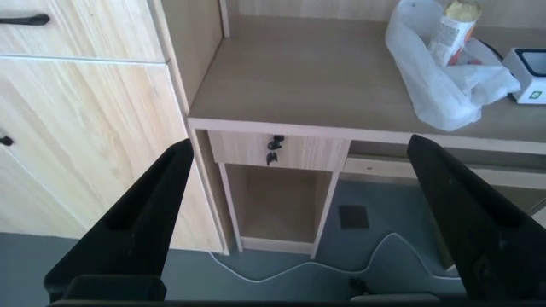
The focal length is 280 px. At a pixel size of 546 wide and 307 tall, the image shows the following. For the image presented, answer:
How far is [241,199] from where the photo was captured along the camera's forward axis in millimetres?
944

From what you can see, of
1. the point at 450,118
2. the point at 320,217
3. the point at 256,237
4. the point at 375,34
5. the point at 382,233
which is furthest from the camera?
the point at 382,233

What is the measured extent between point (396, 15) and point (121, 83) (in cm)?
61.4

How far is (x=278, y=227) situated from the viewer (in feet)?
3.364

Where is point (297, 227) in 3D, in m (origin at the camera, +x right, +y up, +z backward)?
(0.088, -0.241, -1.026)

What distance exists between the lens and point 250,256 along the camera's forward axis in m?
1.065

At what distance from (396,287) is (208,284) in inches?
26.43

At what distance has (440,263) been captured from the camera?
41.60 inches

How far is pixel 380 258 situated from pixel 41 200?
3.740ft

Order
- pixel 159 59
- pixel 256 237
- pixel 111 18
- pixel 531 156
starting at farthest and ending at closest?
pixel 256 237 → pixel 531 156 → pixel 159 59 → pixel 111 18

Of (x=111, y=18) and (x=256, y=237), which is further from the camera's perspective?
(x=256, y=237)

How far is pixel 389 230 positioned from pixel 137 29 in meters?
1.090

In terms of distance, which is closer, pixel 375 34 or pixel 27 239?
pixel 375 34

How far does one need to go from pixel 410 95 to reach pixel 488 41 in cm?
39.2

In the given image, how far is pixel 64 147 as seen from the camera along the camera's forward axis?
2.015ft

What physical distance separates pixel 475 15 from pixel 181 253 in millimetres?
1111

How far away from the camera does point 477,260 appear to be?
85mm

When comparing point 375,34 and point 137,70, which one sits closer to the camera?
point 137,70

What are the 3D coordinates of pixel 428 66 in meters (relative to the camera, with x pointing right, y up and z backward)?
(0.286, 0.175, -0.511)

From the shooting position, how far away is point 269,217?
3.436 feet

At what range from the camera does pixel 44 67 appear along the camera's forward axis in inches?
18.25

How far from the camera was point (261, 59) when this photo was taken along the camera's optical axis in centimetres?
66.7

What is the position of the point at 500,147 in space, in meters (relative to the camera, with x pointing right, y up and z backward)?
(0.421, 0.026, -0.517)
